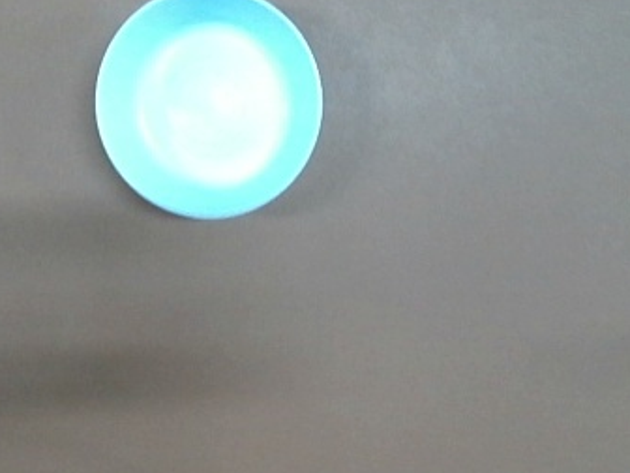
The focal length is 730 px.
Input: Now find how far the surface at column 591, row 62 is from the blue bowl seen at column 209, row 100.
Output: Approximately 0.223 meters
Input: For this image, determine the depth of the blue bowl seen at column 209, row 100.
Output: Approximately 0.428 meters
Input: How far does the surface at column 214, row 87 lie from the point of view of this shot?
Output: Approximately 0.428 meters
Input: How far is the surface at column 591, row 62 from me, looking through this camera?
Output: Approximately 0.445 meters
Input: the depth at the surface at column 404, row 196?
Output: Approximately 0.446 meters
